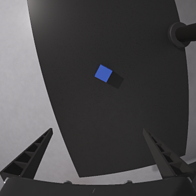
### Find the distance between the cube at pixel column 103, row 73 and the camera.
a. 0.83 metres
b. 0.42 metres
b. 0.42 metres

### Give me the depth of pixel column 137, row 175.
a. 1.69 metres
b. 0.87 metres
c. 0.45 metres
a. 1.69 metres

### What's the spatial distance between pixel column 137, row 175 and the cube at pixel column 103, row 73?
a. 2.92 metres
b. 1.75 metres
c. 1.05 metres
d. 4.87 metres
b. 1.75 metres

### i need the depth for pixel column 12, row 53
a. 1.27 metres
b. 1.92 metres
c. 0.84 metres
a. 1.27 metres

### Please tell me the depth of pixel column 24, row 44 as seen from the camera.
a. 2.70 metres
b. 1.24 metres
b. 1.24 metres

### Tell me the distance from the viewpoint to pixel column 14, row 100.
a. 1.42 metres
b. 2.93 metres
a. 1.42 metres

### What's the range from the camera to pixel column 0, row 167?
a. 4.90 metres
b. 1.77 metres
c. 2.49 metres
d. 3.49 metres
b. 1.77 metres

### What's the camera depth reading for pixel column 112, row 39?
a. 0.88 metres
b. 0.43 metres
b. 0.43 metres

